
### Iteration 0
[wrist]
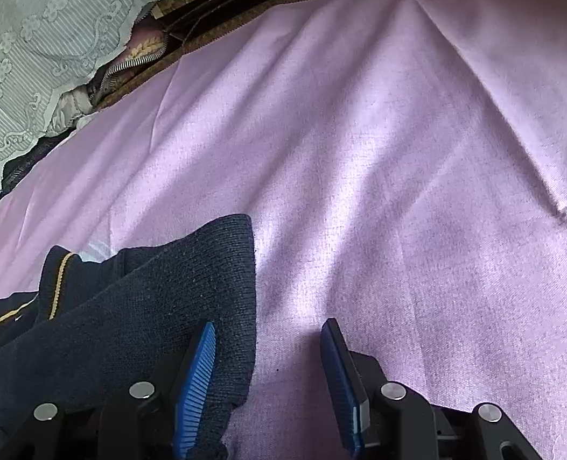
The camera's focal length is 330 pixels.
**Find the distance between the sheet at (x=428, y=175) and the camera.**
Around 14 cm.

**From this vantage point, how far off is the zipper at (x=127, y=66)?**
Around 45 cm.

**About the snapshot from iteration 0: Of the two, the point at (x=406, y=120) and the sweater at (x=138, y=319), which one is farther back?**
The point at (x=406, y=120).


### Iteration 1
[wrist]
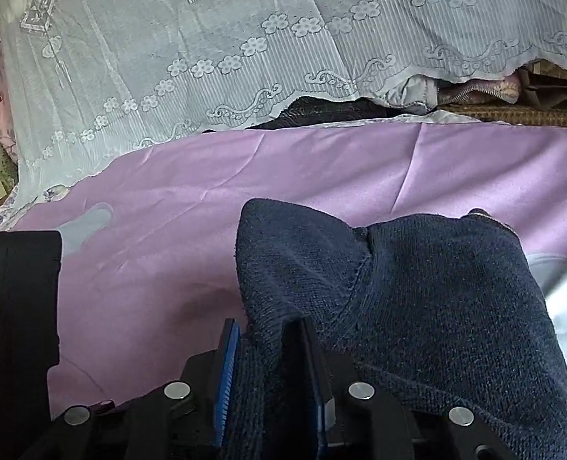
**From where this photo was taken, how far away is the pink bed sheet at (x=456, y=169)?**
Around 33 cm.

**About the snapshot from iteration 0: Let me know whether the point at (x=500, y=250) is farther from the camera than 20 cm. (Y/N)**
N.

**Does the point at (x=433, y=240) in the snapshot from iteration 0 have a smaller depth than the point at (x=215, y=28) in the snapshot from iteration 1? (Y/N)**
Y.

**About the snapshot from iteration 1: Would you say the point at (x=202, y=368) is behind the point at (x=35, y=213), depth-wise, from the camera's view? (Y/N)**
N.

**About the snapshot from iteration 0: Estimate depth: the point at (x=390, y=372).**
Around 9 cm.

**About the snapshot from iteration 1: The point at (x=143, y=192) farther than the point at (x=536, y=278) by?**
Around 29 cm.

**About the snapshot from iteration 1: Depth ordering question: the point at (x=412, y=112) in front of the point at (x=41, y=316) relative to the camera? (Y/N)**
N.

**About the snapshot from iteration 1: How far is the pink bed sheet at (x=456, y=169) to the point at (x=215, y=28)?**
Around 52 cm.

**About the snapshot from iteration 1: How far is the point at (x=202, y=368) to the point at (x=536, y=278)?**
Around 24 cm.

